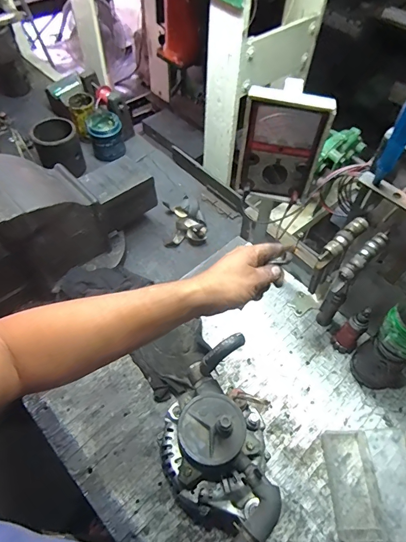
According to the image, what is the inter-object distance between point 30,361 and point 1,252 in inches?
13.85

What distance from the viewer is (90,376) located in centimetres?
70.2

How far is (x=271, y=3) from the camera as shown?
1159 mm

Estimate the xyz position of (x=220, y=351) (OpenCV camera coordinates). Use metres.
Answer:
(0.021, 0.094, 0.431)

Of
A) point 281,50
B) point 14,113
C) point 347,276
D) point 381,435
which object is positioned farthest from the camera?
point 14,113

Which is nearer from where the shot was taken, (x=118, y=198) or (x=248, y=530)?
(x=248, y=530)

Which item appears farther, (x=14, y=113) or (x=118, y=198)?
(x=14, y=113)

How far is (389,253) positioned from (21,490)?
1.373 metres

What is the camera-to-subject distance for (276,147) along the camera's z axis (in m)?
0.575

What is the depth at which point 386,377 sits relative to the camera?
65.8cm

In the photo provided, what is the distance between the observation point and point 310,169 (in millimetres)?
592

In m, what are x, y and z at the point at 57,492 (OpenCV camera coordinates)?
(-0.502, 0.766, 1.272)

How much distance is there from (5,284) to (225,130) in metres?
0.719

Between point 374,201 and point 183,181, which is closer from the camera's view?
point 374,201

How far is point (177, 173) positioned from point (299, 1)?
549 millimetres

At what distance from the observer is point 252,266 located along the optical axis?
1.598ft

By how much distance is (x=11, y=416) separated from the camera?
1.336 metres

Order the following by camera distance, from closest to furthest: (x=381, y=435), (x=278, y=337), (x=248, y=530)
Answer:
(x=248, y=530) < (x=381, y=435) < (x=278, y=337)

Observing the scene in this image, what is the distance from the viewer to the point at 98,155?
42.37 inches

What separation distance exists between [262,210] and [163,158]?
0.475 meters

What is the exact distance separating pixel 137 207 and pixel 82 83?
21.53 inches

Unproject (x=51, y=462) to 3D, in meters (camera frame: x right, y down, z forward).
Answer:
(-0.537, 0.681, 1.309)

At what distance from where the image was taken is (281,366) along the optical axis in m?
0.719
